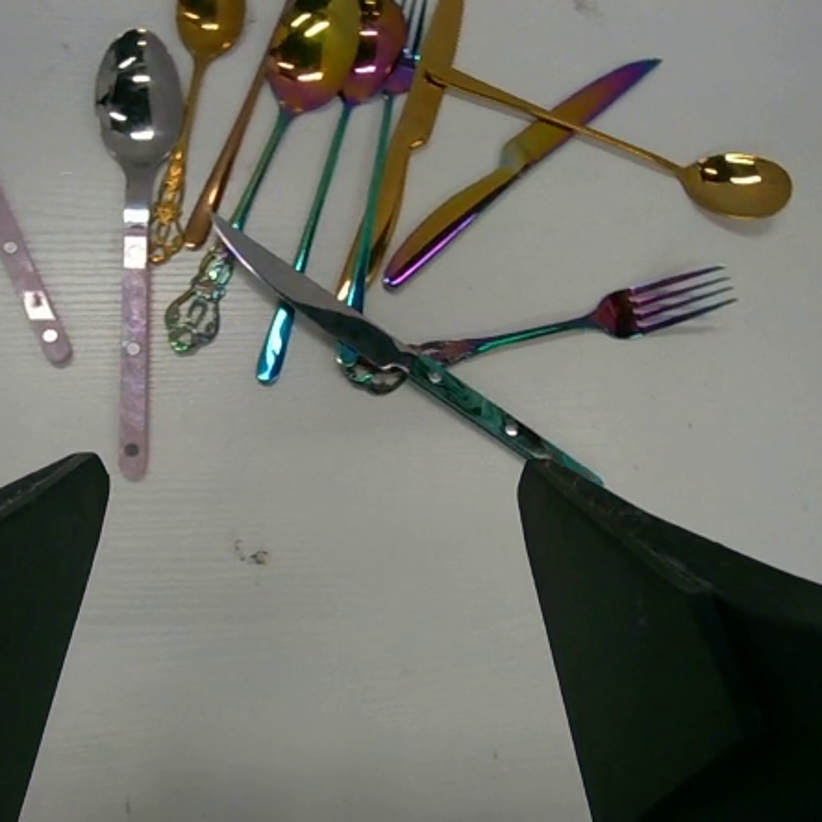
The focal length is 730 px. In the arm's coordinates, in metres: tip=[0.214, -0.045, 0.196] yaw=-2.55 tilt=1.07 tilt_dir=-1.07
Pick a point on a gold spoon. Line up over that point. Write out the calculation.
Gold spoon: pixel (735, 184)
Going straight down, the gripper lands at: (256, 499)
Gap right in the picture ≈ 0.251 m
Gap up in the picture ≈ 0.170 m
Picture right, in the arm's axes = (cos(yaw), sin(yaw)) = (cos(-2.55), sin(-2.55)) = (-0.830, -0.558)
Picture up, in the arm's axes = (-sin(yaw), cos(yaw)) = (0.558, -0.830)
Move = gap right * picture right + gap up * picture up = 0.251 * (-0.830, -0.558) + 0.170 * (0.558, -0.830) = (-0.113, -0.281) m
Target = tip + move = (0.214, -0.045) + (-0.113, -0.281) = (0.101, -0.326) m
Length of the move = sqrt((-0.113)^2 + (-0.281)^2) = 0.303 m
Lined up to begin with (within 0.02 m)? 0.303 >= 0.02, so no
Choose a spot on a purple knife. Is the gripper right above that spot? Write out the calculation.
Purple knife: pixel (523, 165)
Going straight down, the gripper lands at: (256, 499)
Gap right in the picture ≈ 0.135 m
Gap up in the picture ≈ 0.177 m
Picture right, in the arm's axes = (cos(yaw), sin(yaw)) = (cos(-2.55), sin(-2.55)) = (-0.830, -0.558)
Picture up, in the arm's axes = (-sin(yaw), cos(yaw)) = (0.558, -0.830)
Move = gap right * picture right + gap up * picture up = 0.135 * (-0.830, -0.558) + 0.177 * (0.558, -0.830) = (-0.013, -0.222) m
Target = tip + move = (0.214, -0.045) + (-0.013, -0.222) = (0.201, -0.267) m
Length of the move = sqrt((-0.013)^2 + (-0.222)^2) = 0.222 m
Lined up (within 0.02 m)? 0.222 >= 0.02, so no
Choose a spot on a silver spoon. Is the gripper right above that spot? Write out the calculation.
Silver spoon: pixel (137, 91)
Going straight down, the gripper lands at: (256, 499)
Gap right in the picture ≈ -0.061 m
Gap up in the picture ≈ 0.185 m
Picture right, in the arm's axes = (cos(yaw), sin(yaw)) = (cos(-2.55), sin(-2.55)) = (-0.830, -0.558)
Picture up, in the arm's axes = (-sin(yaw), cos(yaw)) = (0.558, -0.830)
Move = gap right * picture right + gap up * picture up = -0.061 * (-0.830, -0.558) + 0.185 * (0.558, -0.830) = (0.154, -0.120) m
Target = tip + move = (0.214, -0.045) + (0.154, -0.120) = (0.368, -0.165) m
Length of the move = sqrt(0.154^2 + (-0.120)^2) = 0.195 m
Lined up (within 0.02 m)? 0.195 >= 0.02, so no
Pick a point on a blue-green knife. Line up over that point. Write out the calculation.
Blue-green knife: pixel (310, 298)
Going straight down, the gripper lands at: (256, 499)
Gap right in the picture ≈ 0.022 m
Gap up in the picture ≈ 0.096 m
Picture right, in the arm's axes = (cos(yaw), sin(yaw)) = (cos(-2.55), sin(-2.55)) = (-0.830, -0.558)
Picture up, in the arm's axes = (-sin(yaw), cos(yaw)) = (0.558, -0.830)
Move = gap right * picture right + gap up * picture up = 0.022 * (-0.830, -0.558) + 0.096 * (0.558, -0.830) = (0.035, -0.092) m
Target = tip + move = (0.214, -0.045) + (0.035, -0.092) = (0.249, -0.137) m
Length of the move = sqrt(0.035^2 + (-0.092)^2) = 0.098 m
Lined up to begin with (within 0.02 m)? 0.098 >= 0.02, so no
